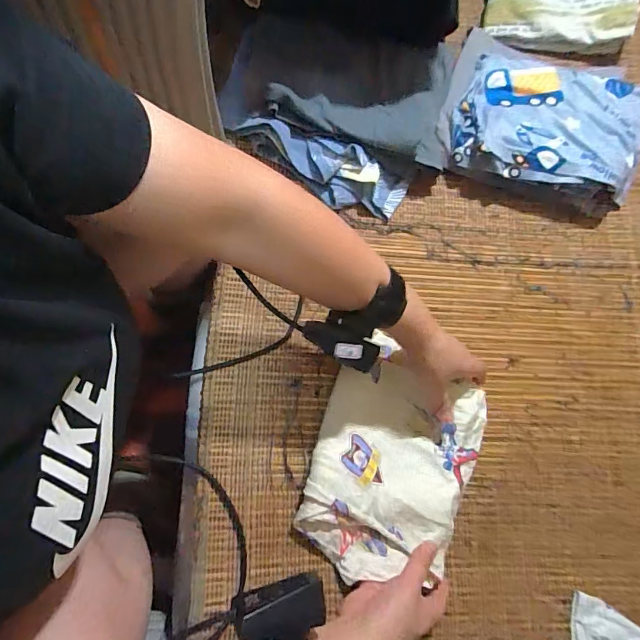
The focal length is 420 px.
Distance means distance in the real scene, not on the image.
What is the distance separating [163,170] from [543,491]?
516 mm

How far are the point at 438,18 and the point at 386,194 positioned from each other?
0.841 ft

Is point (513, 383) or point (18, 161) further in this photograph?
point (513, 383)

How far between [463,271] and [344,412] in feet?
0.78

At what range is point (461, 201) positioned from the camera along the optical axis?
21.73 inches

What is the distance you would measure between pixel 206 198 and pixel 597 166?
48.3 cm

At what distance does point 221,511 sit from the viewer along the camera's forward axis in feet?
1.43

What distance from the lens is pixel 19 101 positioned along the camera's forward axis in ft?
0.55

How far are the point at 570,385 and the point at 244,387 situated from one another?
0.39m

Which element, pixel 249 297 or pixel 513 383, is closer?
pixel 249 297

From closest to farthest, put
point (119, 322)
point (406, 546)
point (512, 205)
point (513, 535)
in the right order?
point (119, 322) → point (406, 546) → point (513, 535) → point (512, 205)

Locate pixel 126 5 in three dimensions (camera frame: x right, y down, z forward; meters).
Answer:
(-0.131, -0.214, 0.274)

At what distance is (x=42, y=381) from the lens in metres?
0.24

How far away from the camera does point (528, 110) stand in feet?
1.73

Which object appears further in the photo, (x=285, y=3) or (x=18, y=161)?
(x=285, y=3)

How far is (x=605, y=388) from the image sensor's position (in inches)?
20.90

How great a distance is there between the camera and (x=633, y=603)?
0.49 metres

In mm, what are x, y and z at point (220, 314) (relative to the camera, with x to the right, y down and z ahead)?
(-110, -7, 465)

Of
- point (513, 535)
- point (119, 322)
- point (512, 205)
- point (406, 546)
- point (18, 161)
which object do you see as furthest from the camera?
point (512, 205)

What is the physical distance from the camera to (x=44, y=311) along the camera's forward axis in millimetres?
228

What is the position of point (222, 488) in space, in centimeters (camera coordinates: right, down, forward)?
(-10.0, 17.0, 43.9)

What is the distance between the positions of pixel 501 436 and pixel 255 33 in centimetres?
59.2

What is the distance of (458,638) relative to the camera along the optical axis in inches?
18.23
